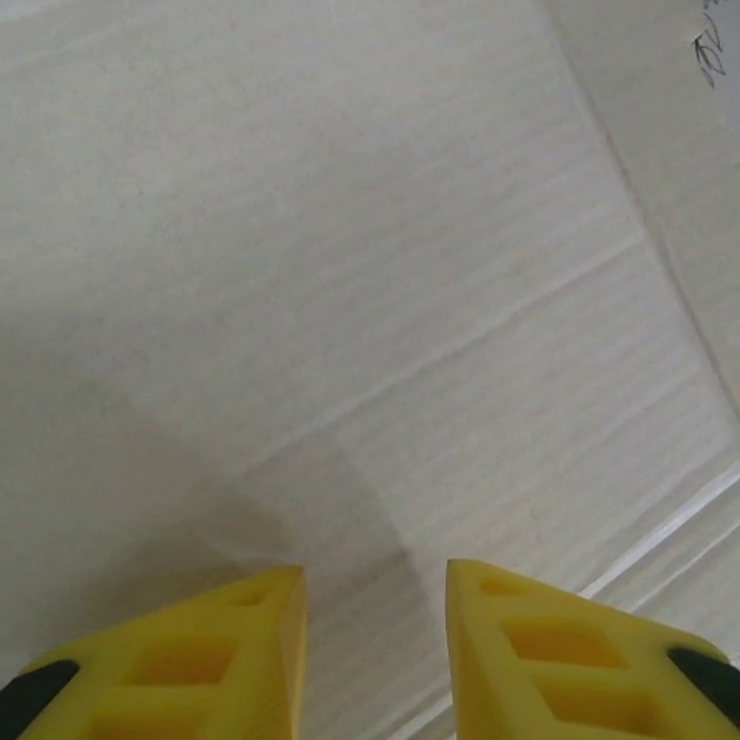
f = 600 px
Would the cardboard box at (x=372, y=292) remain out ahead of the end effector after it moves 0.05 m forward?
=> No.
Give the two-axis move, ignoring depth, that centers the gripper on the cardboard box at (x=372, y=292). Answer in a sentence.
=> In the wrist camera view, aligning the jaws with the cardboard box at (x=372, y=292) takes a move of 0.000 m to the left and 0.038 m up.
